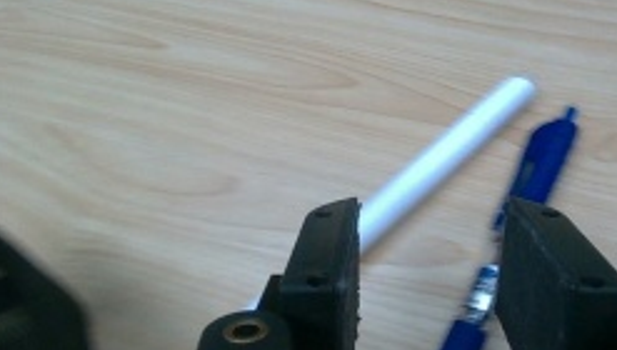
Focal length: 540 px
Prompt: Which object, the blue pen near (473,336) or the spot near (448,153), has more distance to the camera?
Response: The spot near (448,153)

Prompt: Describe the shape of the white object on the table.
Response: Long, thin cylinder

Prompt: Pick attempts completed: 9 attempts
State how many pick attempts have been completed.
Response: 9 attempts have been completed.

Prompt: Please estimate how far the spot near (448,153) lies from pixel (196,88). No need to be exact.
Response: 12 centimetres

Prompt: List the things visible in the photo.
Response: White rod, blue pen, black gripper parts, wooden surface

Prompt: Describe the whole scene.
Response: A light wood-grain surface holds a white cylindrical rod and a blue pen, both lying at a slant. Black gripper fingers reach in from the bottom of the view, partly covering both items. The image is somewhat blurry.

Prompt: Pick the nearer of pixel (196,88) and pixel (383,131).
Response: Pixel (383,131)

